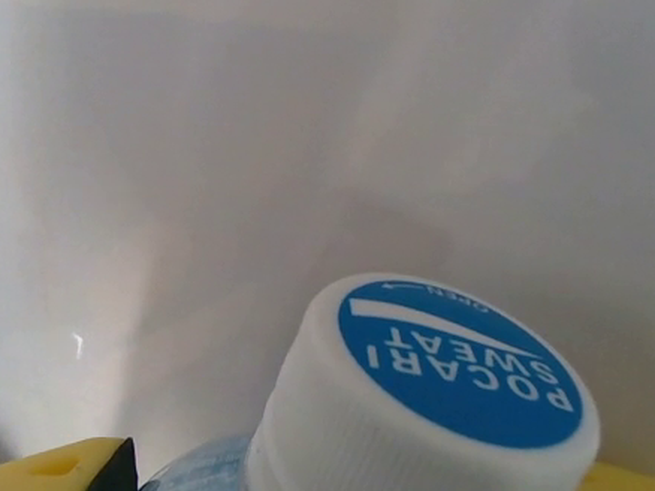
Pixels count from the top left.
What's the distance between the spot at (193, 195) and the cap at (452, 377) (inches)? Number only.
3

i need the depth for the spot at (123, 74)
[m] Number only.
0.11

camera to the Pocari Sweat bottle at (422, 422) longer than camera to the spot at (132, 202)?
No.

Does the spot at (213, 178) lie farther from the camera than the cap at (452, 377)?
Yes.

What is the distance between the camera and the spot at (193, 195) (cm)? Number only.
11

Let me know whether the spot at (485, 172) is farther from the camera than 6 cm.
Yes.

